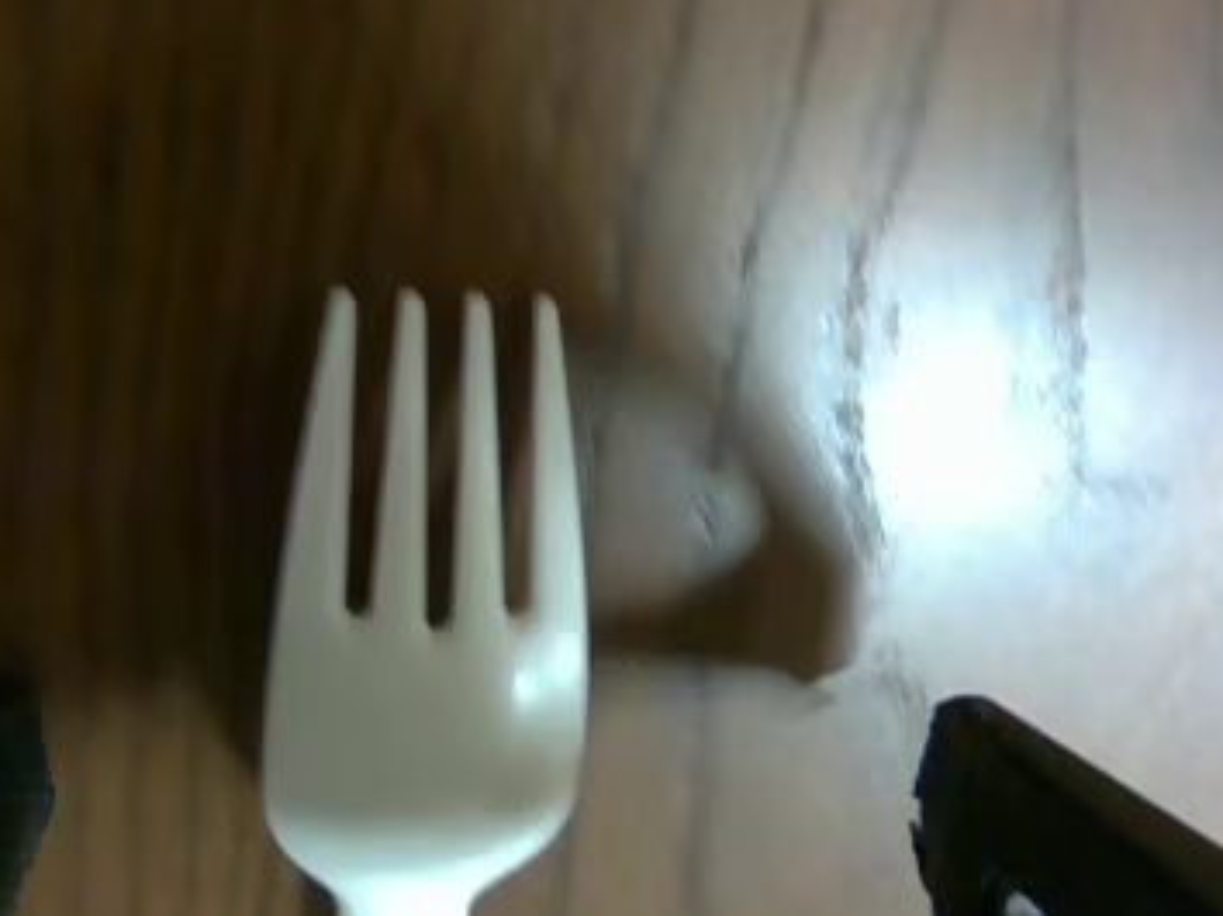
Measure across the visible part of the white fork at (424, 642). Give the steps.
Actual size: about 2.4 cm
Endpoints: (274, 639), (584, 647)
Size in pixels = sqrt((584 - 274)^2 + (647 - 639)^2) = 310 px
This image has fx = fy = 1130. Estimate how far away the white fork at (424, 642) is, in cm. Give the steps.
Distance from the camera = focal length * actual size / size in pixels = 1130 * 2.4 / 310 = 8.7 cm
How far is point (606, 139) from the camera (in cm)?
8.2
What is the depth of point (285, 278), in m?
0.083
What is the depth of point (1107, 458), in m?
0.098
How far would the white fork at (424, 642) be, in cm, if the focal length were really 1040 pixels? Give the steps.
Distance from the camera = focal length * actual size / size in pixels = 1040 * 2.4 / 310 = 8.1 cm
